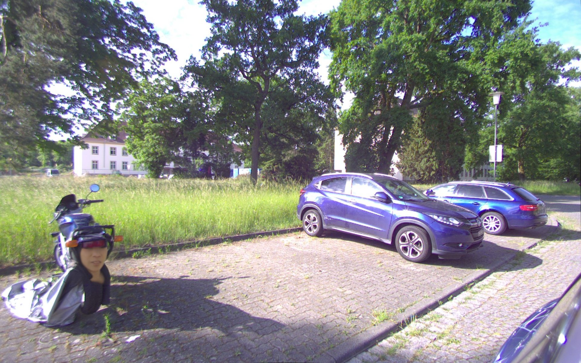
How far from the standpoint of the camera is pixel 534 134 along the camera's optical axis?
46.7 m

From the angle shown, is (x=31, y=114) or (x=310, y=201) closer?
(x=310, y=201)

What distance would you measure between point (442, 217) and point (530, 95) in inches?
2197

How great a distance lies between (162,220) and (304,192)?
347 cm

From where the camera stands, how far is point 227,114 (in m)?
23.8

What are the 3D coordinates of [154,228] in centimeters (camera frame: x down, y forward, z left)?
(101, 628, 277)

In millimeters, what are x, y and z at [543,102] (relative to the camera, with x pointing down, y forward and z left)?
(-11012, 45466, -38943)

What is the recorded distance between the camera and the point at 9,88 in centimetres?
1449

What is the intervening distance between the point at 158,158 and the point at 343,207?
151 ft

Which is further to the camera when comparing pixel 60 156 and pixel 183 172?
pixel 183 172

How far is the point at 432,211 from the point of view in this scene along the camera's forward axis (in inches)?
213

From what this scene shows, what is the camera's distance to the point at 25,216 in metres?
5.21

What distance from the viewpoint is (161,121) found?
45040 millimetres

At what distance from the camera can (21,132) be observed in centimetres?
1582

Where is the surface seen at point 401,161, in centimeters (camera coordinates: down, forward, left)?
(-247, 4660, -1775)

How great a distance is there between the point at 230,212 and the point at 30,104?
1412 centimetres

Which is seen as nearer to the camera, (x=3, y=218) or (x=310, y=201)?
(x=3, y=218)

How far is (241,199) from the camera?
8.02 metres

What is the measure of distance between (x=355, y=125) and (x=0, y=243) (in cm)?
3114

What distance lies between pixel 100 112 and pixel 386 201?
26269 mm

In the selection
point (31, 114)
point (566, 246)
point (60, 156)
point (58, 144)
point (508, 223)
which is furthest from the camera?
point (58, 144)

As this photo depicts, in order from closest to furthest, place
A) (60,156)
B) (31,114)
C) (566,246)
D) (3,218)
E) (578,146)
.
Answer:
(3,218) < (566,246) < (31,114) < (60,156) < (578,146)

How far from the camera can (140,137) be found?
157ft
